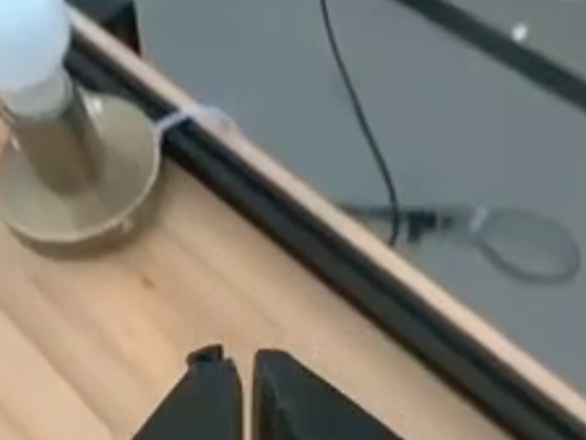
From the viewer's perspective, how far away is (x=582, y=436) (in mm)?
403

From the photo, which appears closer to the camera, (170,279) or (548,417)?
(548,417)

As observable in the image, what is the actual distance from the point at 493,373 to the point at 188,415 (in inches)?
14.11

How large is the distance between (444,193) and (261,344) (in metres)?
1.118

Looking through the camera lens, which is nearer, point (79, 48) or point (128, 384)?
point (128, 384)

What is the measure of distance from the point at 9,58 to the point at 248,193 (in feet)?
0.508

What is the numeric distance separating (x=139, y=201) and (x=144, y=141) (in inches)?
1.38

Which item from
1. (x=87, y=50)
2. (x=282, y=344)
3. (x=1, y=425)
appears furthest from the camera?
(x=87, y=50)

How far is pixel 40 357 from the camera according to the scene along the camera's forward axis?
16.43 inches

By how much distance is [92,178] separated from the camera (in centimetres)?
44.1

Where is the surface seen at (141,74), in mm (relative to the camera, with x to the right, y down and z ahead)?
(-93, -88, 507)

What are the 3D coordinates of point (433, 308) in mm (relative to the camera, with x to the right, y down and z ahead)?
(68, 44, 433)

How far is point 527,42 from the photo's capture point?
67.68 inches

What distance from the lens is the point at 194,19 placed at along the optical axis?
176.3cm

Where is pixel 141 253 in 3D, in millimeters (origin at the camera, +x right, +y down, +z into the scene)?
(-84, 19, 456)

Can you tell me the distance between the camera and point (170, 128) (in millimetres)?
474

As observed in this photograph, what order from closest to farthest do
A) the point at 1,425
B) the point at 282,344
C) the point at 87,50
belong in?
1. the point at 1,425
2. the point at 282,344
3. the point at 87,50

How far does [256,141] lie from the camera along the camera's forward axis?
1576 mm

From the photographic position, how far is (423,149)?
1567 mm

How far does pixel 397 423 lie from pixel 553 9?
152.3 centimetres

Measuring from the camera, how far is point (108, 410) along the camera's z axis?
0.403 meters

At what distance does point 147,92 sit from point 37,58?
138mm
